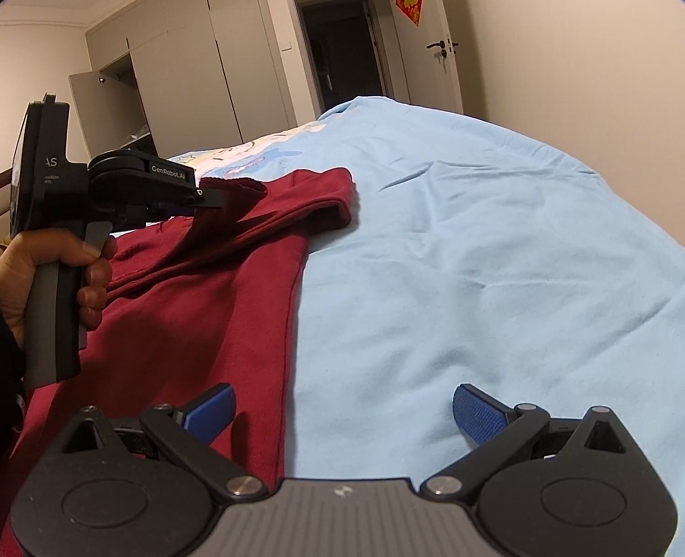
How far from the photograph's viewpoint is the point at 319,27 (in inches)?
131.70

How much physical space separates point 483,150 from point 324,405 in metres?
0.442

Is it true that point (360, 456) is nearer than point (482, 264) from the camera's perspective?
Yes

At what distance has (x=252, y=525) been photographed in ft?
0.145

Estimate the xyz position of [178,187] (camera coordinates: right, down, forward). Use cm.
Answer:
(-11.1, -6.3, 20.7)

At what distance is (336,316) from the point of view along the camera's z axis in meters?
0.213

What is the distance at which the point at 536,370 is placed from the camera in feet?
0.461

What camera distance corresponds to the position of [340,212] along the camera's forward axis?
0.314m

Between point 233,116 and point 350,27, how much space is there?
2.230 meters

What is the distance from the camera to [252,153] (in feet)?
3.409

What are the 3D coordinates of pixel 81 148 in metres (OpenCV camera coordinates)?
(-2.264, -1.182, 2.152)

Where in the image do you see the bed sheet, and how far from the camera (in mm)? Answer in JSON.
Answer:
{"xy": [479, 262], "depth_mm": 222}

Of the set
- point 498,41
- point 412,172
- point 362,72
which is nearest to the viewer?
point 412,172

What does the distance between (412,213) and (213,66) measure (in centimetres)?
289.4

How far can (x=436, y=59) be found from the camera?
1.869 m

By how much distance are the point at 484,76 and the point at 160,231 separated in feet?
7.894

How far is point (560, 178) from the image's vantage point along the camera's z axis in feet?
1.054

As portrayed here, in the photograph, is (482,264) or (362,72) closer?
(482,264)
